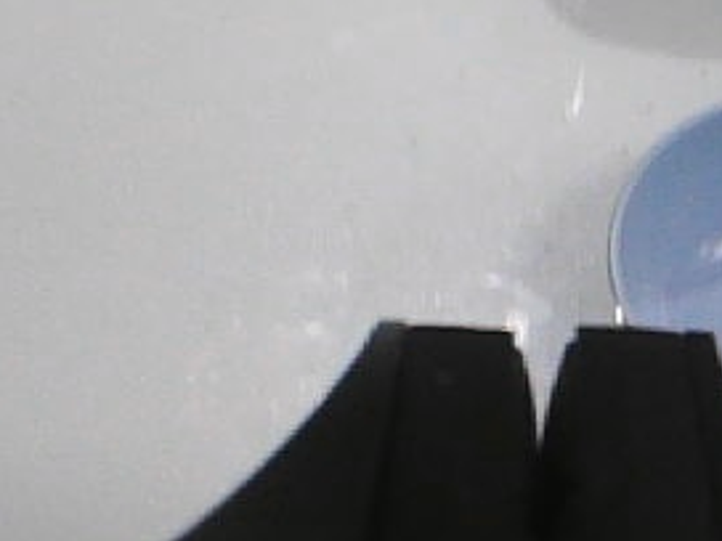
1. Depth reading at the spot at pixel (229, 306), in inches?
17.4 inches
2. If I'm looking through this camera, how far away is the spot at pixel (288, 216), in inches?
18.2 inches
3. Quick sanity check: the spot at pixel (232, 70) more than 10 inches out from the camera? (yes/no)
yes
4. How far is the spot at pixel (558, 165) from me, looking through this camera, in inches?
18.2 inches
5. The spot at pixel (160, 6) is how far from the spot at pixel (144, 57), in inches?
1.1 inches
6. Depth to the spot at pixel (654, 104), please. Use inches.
18.7 inches
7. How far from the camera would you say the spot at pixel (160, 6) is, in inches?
21.1 inches
